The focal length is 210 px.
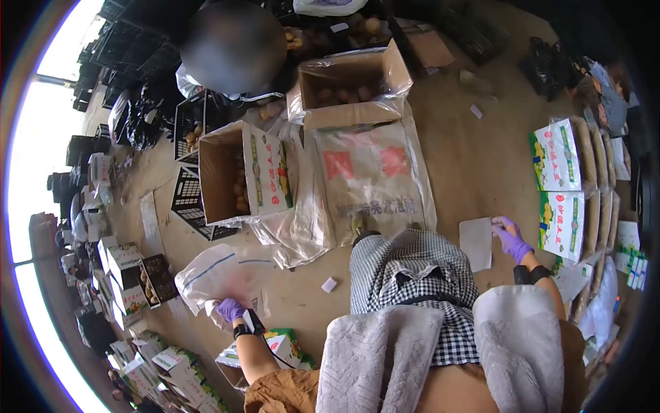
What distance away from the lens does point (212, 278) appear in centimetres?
52.5

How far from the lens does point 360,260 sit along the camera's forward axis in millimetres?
632

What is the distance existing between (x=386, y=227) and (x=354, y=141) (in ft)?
1.697

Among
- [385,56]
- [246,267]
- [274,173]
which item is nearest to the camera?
[246,267]

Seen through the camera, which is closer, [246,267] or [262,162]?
[246,267]

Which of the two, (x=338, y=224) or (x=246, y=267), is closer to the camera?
(x=246, y=267)

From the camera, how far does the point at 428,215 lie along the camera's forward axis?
44.38 inches

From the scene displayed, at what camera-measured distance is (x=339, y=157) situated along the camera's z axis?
1214 mm

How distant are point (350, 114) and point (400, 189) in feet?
1.765

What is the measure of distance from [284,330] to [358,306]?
1.119 meters

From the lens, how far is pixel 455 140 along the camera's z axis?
3.509 feet

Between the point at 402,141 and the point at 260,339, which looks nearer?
the point at 260,339

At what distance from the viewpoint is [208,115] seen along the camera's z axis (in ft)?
3.554

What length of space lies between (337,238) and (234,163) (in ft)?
2.492

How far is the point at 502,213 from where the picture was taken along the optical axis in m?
1.015

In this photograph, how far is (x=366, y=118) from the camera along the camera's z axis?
31.32 inches

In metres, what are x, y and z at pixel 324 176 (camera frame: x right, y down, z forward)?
(-0.045, -0.166, 1.223)

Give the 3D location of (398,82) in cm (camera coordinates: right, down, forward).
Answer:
(29.0, -54.2, 78.1)

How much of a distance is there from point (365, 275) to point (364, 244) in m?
0.200

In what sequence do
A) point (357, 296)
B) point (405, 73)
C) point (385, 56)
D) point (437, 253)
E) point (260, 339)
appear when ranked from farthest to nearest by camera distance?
point (385, 56), point (405, 73), point (437, 253), point (357, 296), point (260, 339)

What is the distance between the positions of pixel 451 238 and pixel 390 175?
1.743ft

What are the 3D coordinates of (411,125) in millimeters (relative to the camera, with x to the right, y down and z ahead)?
(458, -460, 1100)

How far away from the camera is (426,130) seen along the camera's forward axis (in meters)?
1.131
